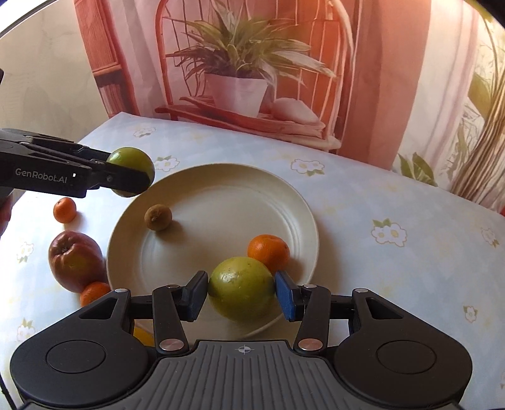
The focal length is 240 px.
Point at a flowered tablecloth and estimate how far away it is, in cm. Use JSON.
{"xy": [395, 205], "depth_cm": 24.6}
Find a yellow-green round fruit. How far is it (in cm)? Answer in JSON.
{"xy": [241, 287], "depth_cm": 12.8}
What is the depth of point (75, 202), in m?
0.294
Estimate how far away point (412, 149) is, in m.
0.329
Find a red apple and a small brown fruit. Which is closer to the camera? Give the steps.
Red apple: at (75, 260), depth ≈ 17.0 cm
Small brown fruit: at (158, 216), depth ≈ 22.4 cm
Depths: 17.0 < 22.4
Closer to the camera: red apple
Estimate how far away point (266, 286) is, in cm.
13.2
